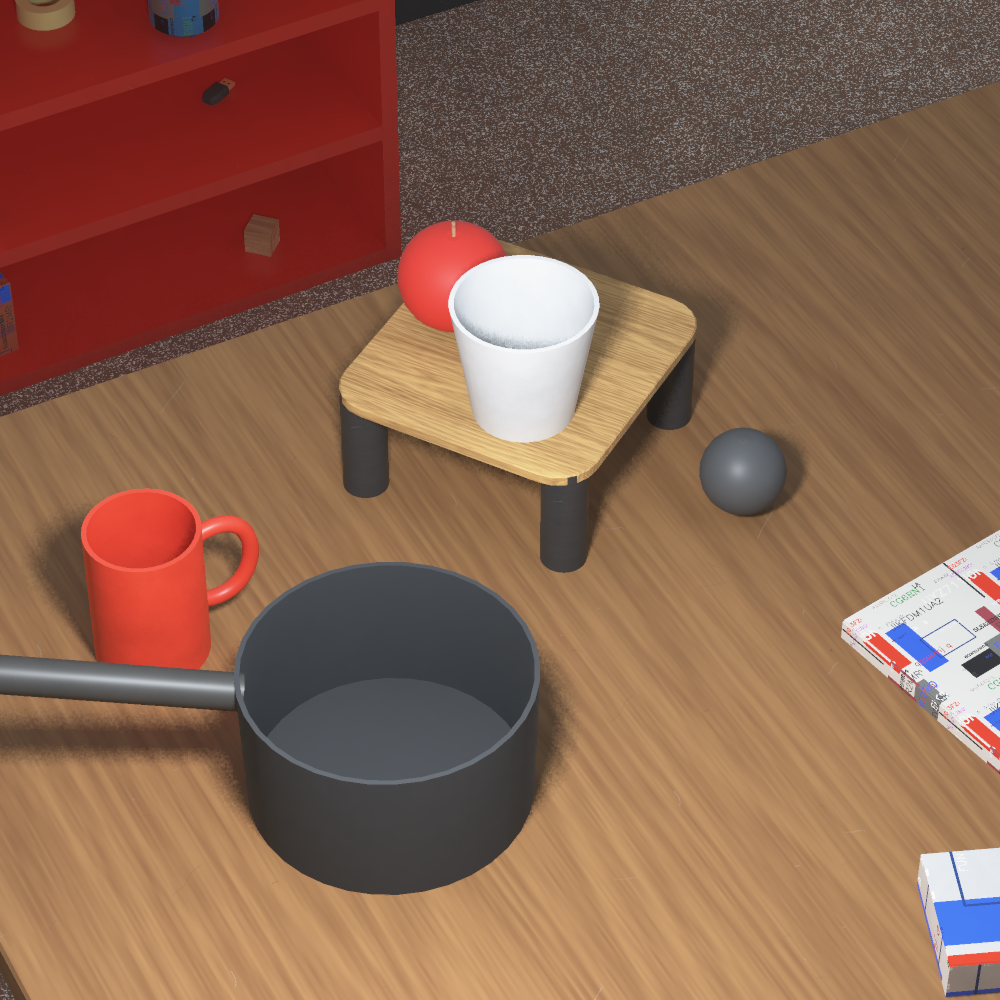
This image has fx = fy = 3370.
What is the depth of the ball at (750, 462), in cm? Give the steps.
True size ≈ 5.3 cm
Opposite edges: (712, 502), (773, 440)
Size in the image = √((773 − 712)² + (502 − 440)²) = 87 px
Distance from the camera = focal length × true size / size in the image = 3370 × 5.3 / 87 = 205.3 cm
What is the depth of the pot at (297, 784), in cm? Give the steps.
True size ≈ 15.3 cm
Opposite edges: (255, 618), (323, 883)
Size in the image = √((323 − 255)² + (883 − 618)²) = 274 px
Distance from the camera = focal length × true size / size in the image = 3370 × 15.3 / 274 = 188.2 cm
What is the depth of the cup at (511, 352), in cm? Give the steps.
True size ≈ 11.0 cm
Opposite edges: (492, 434), (535, 256)
Size in the image = √((535 − 492)² + (434 − 256)²) = 183 px
Distance from the camera = focal length × true size / size in the image = 3370 × 11.0 / 183 = 202.6 cm
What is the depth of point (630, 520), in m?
2.090
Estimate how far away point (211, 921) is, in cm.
186.0
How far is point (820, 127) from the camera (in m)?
3.442
